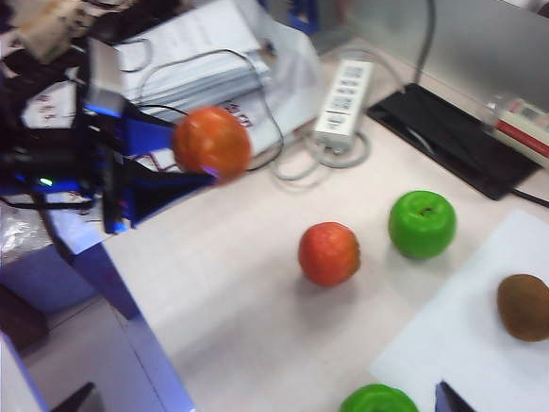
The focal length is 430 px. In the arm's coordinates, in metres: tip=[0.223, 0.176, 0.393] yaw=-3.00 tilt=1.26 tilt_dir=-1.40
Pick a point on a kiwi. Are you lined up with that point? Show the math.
Kiwi: at (529, 309)
Going straight down, the gripper lands: below the image
Offset right in the image ≈ 0.201 m
Offset up in the image ≈ 0.185 m
Image right, in the arm's axes = (cos(yaw), sin(yaw)) = (cos(-3.00), sin(-3.00)) = (-0.990, -0.141)
Image up, in the arm's axes = (-sin(yaw), cos(yaw)) = (0.141, -0.990)
Move = offset right · image right + offset up · image up = 0.201 · (-0.990, -0.141) + 0.185 · (0.141, -0.990) = (-0.173, -0.211) m
Goal = tip + move = (0.223, 0.176) + (-0.173, -0.211) = (0.050, -0.035) m
Length of the move = √((-0.173)² + (-0.211)²) = 0.273 m
Lined up (within 0.02 m)? 0.273 ≥ 0.02, so no
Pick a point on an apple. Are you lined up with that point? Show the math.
Apple: at (422, 224)
Going straight down, the gripper lands: below the image
Offset right in the image ≈ 0.107 m
Offset up in the image ≈ 0.282 m
Image right, in the arm's axes = (cos(yaw), sin(yaw)) = (cos(-3.00), sin(-3.00)) = (-0.990, -0.141)
Image up, in the arm's axes = (-sin(yaw), cos(yaw)) = (0.141, -0.990)
Move = offset right · image right + offset up · image up = 0.107 · (-0.990, -0.141) + 0.282 · (0.141, -0.990) = (-0.066, -0.294) m
Goal = tip + move = (0.223, 0.176) + (-0.066, -0.294) = (0.157, -0.118) m
Length of the move = √((-0.066)² + (-0.294)²) = 0.301 m
Lined up (within 0.02 m)? 0.301 ≥ 0.02, so no
